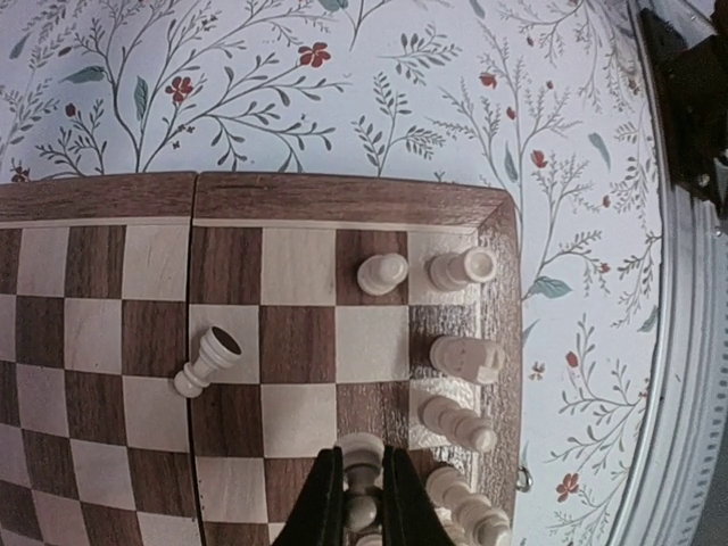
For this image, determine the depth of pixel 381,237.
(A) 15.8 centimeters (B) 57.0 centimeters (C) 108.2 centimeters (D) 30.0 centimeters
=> A
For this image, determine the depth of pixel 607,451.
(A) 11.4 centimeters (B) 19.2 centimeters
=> B
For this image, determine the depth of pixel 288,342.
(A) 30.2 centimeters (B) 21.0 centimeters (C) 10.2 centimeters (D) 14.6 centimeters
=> D
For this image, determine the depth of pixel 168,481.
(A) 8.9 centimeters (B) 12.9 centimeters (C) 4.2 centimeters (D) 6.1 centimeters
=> B
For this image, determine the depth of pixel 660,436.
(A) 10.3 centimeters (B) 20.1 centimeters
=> B
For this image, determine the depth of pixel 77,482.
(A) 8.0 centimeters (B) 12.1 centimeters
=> B
